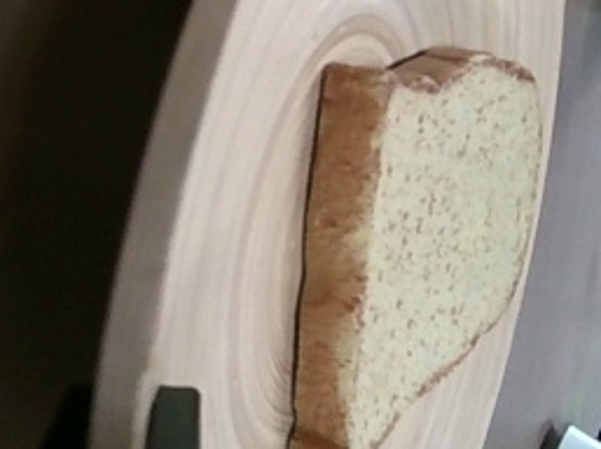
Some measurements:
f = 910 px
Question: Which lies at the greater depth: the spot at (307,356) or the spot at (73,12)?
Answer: That would be the spot at (307,356).

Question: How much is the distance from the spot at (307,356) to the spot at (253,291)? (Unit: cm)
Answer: It comes to 3.6 centimetres.

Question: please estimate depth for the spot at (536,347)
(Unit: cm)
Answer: The depth is 71.8 centimetres.

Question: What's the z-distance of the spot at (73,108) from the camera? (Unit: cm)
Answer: I'd say 17.8 centimetres.

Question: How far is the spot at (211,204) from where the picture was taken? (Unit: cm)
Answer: Around 19.9 centimetres.

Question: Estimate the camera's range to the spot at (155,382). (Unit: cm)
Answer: About 13.3 centimetres from the camera.

